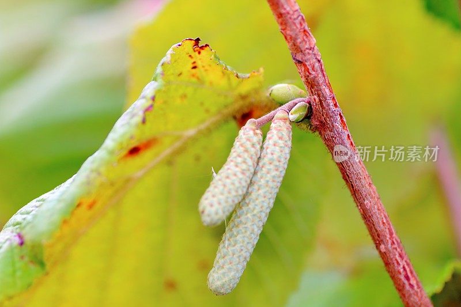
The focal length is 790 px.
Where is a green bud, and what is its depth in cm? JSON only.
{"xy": [286, 93], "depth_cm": 10.3}
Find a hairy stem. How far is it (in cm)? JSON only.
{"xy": [283, 107], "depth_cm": 9.6}
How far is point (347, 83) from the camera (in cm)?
14.9
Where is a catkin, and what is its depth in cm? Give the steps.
Pixel: (253, 209)
Opposite edges: (216, 294), (287, 116)
Span in the image = sqrt((287 - 216)^2 + (294 - 116)^2) = 192 px
True span: about 2.2 cm
Depth = focal length * true span / span in the image = 790 * 2.2 / 192 = 9.1 cm
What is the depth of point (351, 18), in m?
0.142
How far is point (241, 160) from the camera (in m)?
0.090
